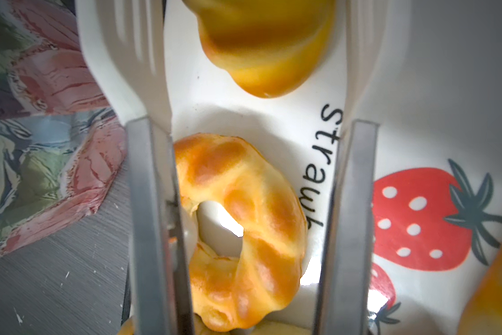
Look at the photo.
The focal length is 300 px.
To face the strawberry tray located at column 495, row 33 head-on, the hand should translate 93 millimeters to the right and 71 millimeters up.
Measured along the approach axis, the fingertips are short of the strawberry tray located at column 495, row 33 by 56 millimeters.
